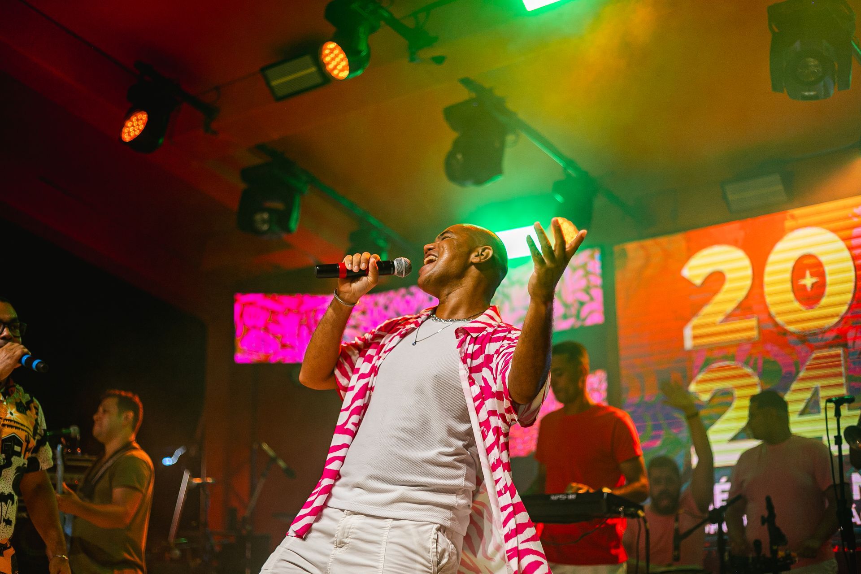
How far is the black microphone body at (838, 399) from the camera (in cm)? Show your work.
Opposite edges: (825, 402), (854, 398)
Actual size ≈ 14.8 cm
Apparent size = √((854 − 825)² + (402 − 398)²) = 29 px
Focal length ≈ 800 px
Depth = focal length × actual size / apparent size = 800 × 14.8 / 29 = 408.3 cm
